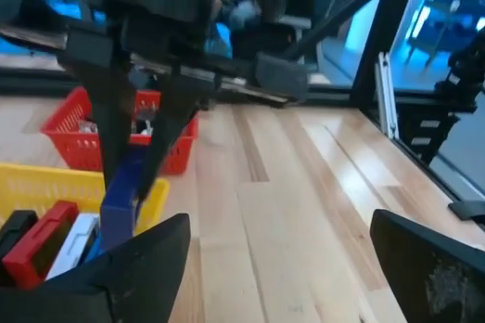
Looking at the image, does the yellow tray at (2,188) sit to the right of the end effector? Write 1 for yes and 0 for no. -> 0
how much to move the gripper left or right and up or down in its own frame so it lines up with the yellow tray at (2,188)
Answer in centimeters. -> Shift 21.6 cm to the left and 4.1 cm down.
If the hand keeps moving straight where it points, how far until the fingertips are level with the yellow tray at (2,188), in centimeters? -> 12.3 cm from the fingertips.
